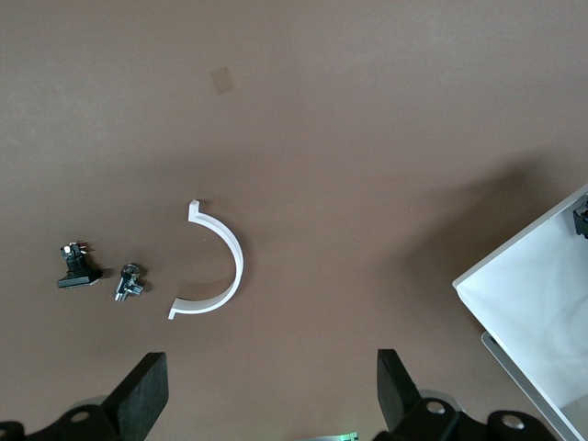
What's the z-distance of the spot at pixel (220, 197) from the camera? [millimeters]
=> The camera is 508 millimeters from the spot at pixel (220, 197).
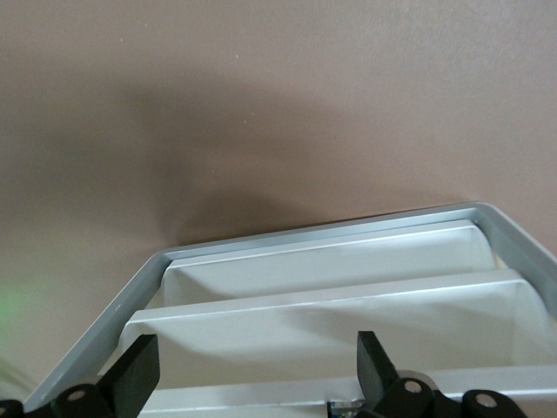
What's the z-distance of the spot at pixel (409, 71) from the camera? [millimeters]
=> The camera is 225 millimeters from the spot at pixel (409, 71).
